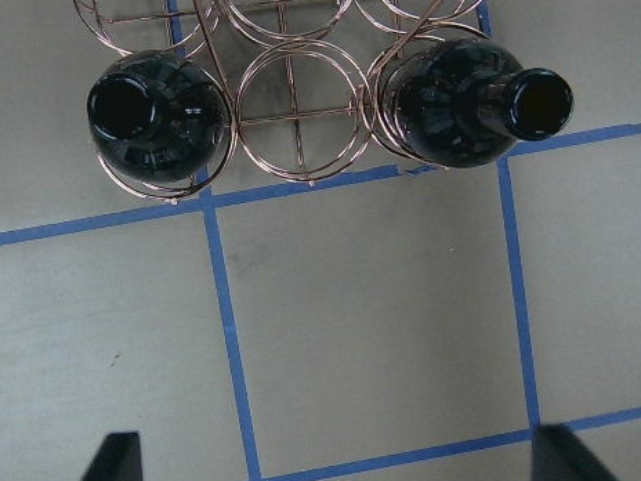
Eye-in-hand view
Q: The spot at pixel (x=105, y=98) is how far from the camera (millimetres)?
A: 243 millimetres.
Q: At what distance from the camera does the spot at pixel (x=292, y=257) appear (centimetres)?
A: 51.2 centimetres.
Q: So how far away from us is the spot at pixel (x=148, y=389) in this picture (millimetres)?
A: 519 millimetres.
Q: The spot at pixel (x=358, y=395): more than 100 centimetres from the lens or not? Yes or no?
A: No.
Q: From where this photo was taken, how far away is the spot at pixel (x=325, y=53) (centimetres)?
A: 48.6 centimetres.
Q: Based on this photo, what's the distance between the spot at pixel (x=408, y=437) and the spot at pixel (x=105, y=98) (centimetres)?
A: 40.5 centimetres.
